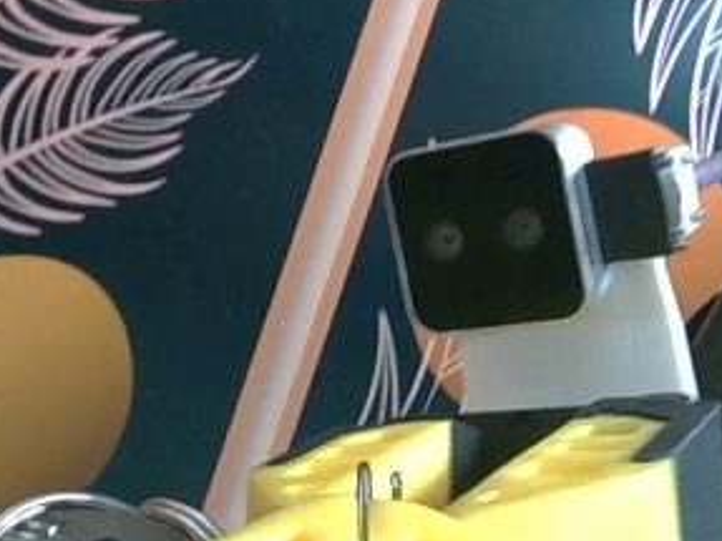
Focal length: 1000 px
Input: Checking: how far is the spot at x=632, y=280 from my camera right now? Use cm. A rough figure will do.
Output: Along the camera's viewing axis, the spot at x=632, y=280 is 22 centimetres out.
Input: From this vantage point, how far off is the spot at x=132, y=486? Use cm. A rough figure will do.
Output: From the lens, the spot at x=132, y=486 is about 69 centimetres away.
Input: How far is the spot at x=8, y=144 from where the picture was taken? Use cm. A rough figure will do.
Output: From the viewpoint of this photo, the spot at x=8, y=144 is 67 centimetres away.
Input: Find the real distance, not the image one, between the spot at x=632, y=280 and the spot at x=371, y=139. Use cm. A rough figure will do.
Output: Measured in 3D, the distance from the spot at x=632, y=280 to the spot at x=371, y=139 is 46 centimetres.
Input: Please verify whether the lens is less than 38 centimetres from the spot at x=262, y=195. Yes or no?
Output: No.
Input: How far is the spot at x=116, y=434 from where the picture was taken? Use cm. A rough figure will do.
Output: The distance between the lens and the spot at x=116, y=434 is 69 centimetres.
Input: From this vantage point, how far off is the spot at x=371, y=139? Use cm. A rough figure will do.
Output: Along the camera's viewing axis, the spot at x=371, y=139 is 67 centimetres out.
